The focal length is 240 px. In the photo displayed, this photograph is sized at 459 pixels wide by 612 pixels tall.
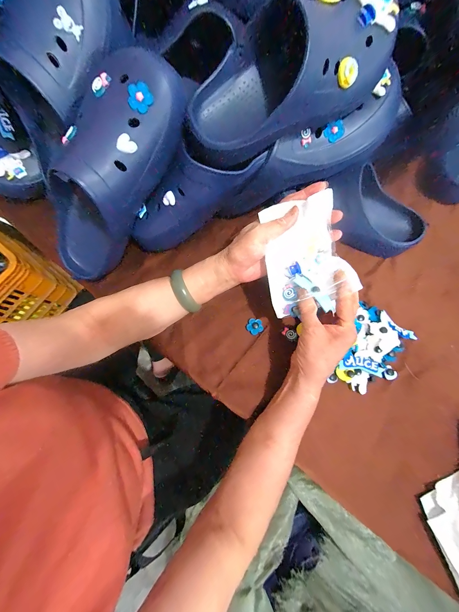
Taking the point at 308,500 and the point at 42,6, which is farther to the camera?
the point at 308,500

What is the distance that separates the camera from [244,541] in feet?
0.84

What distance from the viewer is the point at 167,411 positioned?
0.48 metres

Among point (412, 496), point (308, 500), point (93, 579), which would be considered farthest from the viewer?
point (308, 500)

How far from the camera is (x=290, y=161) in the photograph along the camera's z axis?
1.085 feet

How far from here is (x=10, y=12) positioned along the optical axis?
0.852 ft

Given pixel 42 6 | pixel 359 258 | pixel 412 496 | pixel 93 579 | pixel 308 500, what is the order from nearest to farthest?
pixel 93 579 → pixel 42 6 → pixel 412 496 → pixel 359 258 → pixel 308 500

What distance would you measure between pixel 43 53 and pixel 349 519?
3.062 ft

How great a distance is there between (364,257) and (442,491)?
0.34m

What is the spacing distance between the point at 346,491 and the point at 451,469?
0.506ft

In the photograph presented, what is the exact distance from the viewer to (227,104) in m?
0.29

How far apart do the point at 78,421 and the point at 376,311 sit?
0.44 meters

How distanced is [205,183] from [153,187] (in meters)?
0.07

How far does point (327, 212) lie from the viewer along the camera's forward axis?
290mm

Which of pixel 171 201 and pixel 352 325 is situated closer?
pixel 352 325

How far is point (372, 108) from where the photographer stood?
31.1 centimetres

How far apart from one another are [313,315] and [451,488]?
0.30m

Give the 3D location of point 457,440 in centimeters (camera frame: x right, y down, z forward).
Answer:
(32.2, 19.1, 33.8)

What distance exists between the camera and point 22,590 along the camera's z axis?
0.16 m

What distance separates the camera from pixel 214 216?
0.39 metres

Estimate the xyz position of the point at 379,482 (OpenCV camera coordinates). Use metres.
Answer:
(0.197, 0.232, 0.315)

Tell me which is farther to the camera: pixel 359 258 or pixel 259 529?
pixel 359 258

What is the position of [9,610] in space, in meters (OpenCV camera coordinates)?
(-0.137, 0.190, 0.149)
